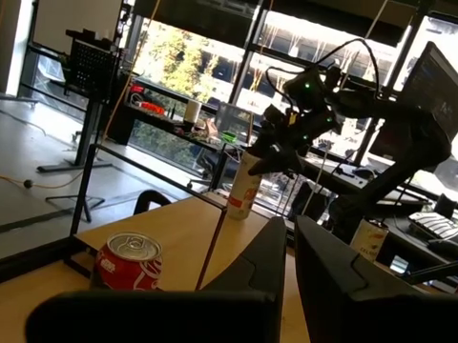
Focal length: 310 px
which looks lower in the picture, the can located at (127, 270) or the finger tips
The can located at (127, 270).
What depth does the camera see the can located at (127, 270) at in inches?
11.5 inches.
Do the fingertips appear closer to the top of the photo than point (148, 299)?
Yes.
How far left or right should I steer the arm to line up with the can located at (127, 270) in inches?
5.3 inches to the left.
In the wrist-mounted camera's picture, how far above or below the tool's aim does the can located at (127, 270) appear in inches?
5.1 inches down.
